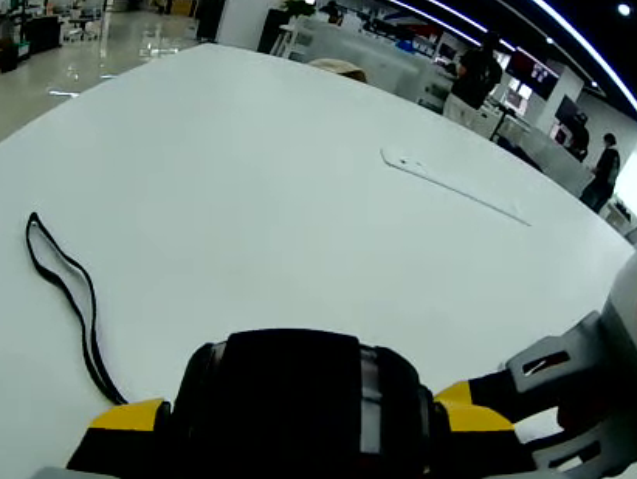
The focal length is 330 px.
Prompt: Tell me the distance from the viewpoint to the black strap near column 65, row 286.
Response: Approximately 141 millimeters

Prompt: Figure out the depth difference between pixel column 99, row 292 and the closer tape near column 298, row 399
Response: Approximately 82 millimeters

Prompt: So how far is pixel column 391, row 344 from the black strap near column 65, row 286?
Response: Approximately 200 millimeters

Prompt: Could you check if pixel column 182, row 73 is closer to the camera than 980 millimeters?
Response: Yes

Prompt: Would you say pixel column 456, row 261 sits under 470 millimeters away from the camera?
Response: Yes

Prompt: Which object, pixel column 426, row 134 or pixel column 391, row 344, has more distance to the camera?
Response: Pixel column 426, row 134

